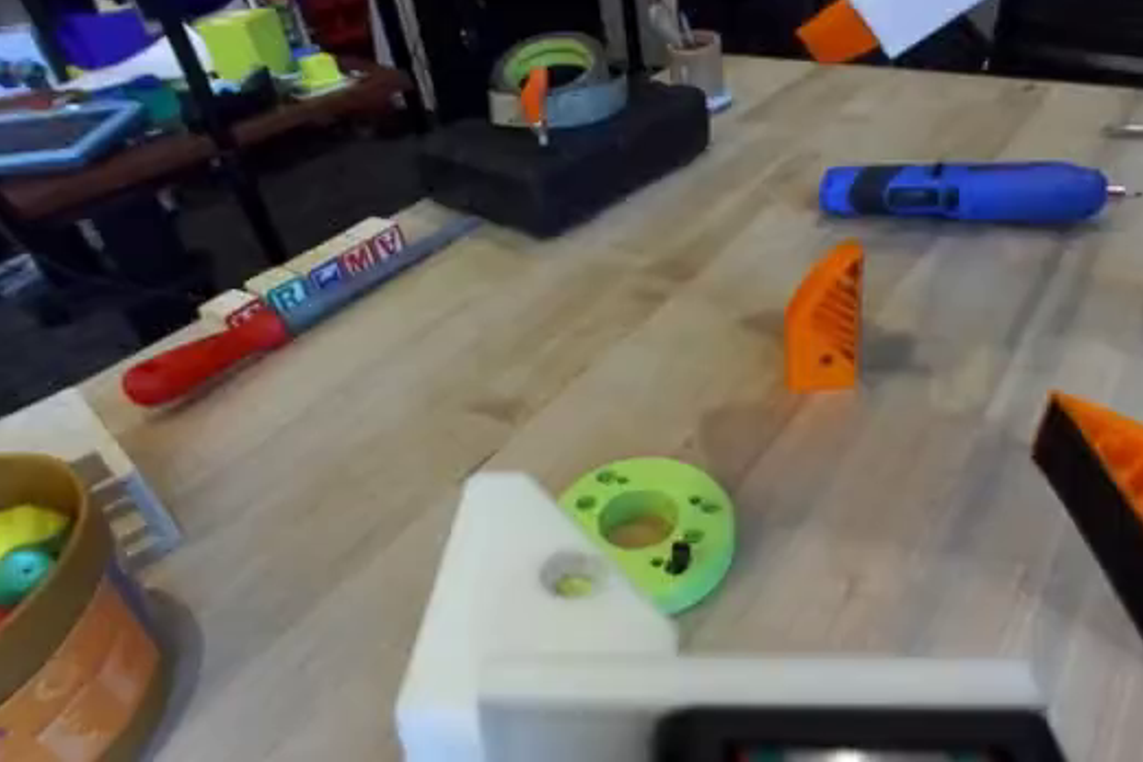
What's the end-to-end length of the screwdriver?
239 mm

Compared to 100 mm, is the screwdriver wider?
Nope

